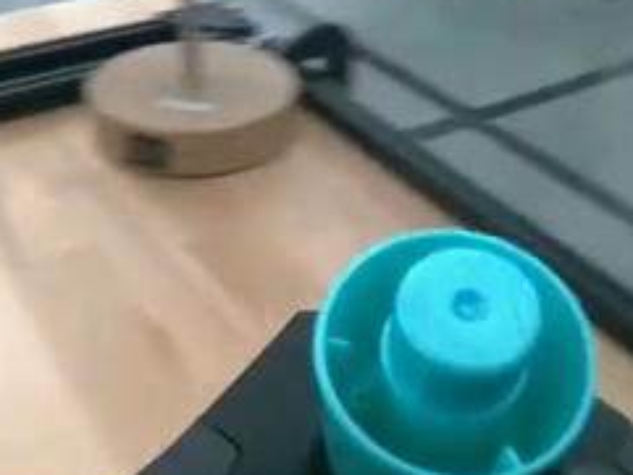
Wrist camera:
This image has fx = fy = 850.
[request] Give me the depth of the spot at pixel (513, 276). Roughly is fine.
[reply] Depth: 7cm.
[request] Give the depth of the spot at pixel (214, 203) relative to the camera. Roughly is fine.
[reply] I'd say 56cm.
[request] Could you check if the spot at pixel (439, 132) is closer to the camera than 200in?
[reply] Yes
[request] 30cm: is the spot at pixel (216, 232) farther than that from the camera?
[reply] Yes
